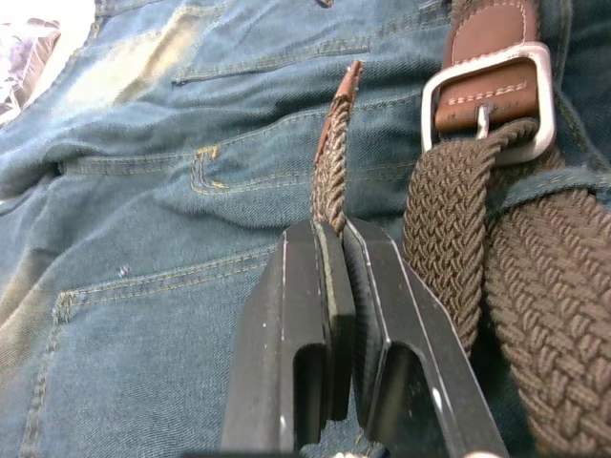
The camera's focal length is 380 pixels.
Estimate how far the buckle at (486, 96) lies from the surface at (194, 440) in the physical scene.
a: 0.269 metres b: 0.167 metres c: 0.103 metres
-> b: 0.167 metres
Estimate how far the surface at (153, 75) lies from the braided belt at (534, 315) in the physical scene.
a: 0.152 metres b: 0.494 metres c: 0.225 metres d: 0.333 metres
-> d: 0.333 metres
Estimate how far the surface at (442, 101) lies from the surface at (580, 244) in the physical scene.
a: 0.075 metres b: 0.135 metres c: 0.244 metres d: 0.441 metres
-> a: 0.075 metres
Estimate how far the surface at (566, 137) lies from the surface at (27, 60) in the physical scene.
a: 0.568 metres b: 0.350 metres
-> a: 0.568 metres
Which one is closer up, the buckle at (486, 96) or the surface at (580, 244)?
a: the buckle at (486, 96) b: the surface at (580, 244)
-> b: the surface at (580, 244)
